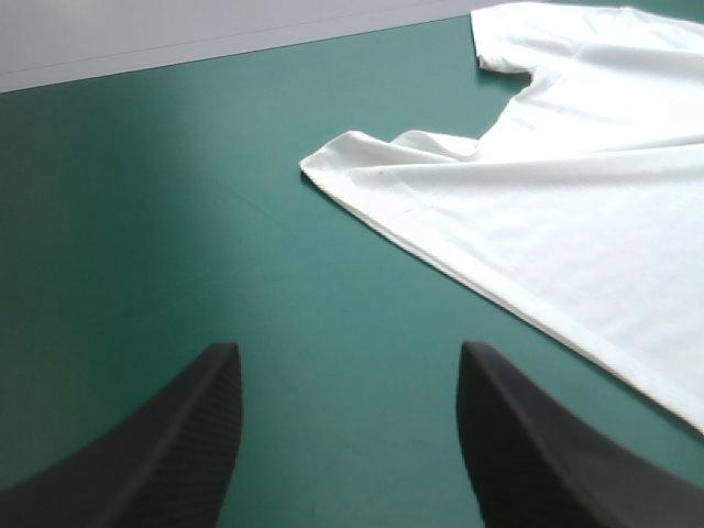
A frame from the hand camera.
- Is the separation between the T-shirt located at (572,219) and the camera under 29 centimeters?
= nope
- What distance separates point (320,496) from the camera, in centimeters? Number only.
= 31.8
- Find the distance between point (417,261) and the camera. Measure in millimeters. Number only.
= 441
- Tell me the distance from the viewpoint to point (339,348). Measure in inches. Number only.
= 15.2
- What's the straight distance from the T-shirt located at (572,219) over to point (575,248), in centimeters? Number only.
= 3.3
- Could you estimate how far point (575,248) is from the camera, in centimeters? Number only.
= 45.1
